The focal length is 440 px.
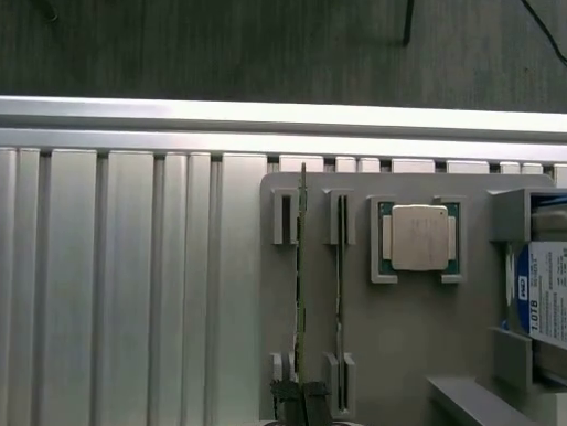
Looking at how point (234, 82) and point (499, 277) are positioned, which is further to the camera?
point (234, 82)

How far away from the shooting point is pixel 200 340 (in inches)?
11.62

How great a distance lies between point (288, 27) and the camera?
119.3 centimetres

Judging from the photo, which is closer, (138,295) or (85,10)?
(138,295)

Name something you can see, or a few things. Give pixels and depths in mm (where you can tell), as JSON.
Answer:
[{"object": "ram", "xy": [302, 281]}, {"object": "grey holder", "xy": [388, 338], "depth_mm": 293}]

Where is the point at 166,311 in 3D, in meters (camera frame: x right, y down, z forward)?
(-0.081, 0.068, 0.296)

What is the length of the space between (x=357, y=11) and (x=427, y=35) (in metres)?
0.20

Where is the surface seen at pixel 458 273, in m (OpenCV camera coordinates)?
(0.116, 0.040, 0.288)

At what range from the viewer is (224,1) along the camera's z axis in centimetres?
118.8

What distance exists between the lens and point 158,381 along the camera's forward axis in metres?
0.29

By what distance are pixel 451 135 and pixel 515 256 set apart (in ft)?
0.32

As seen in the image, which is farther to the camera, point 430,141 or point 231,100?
point 231,100

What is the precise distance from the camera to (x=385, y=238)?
0.939ft

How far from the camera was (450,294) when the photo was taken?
11.72 inches

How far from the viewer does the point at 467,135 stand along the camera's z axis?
322mm

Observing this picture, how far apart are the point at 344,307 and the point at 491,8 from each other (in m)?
1.26

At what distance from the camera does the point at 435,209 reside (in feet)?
0.94

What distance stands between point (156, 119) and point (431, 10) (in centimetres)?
115.5
